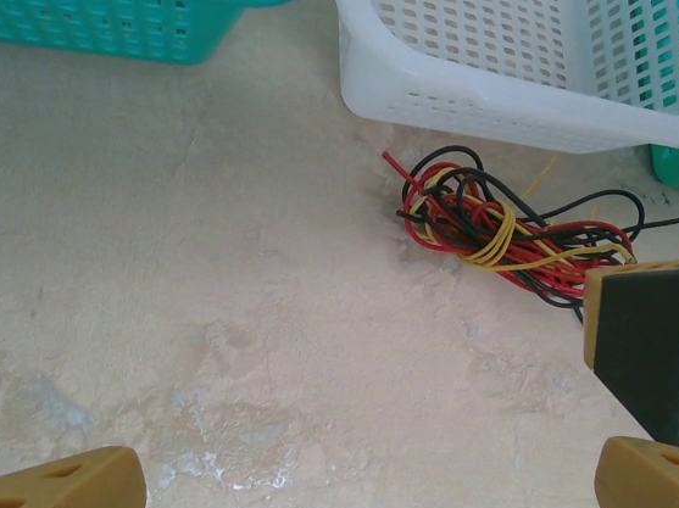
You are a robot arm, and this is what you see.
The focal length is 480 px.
Q1. Rotate the picture 90 degrees clockwise: which edge, top or bottom, is the teal basket at (174, 31) now closer to?
A1. Top.

Q2. If the camera pans steadily, which direction, right or left, keeps the white basket at (573, 76) in view the longest?
A2. Right.

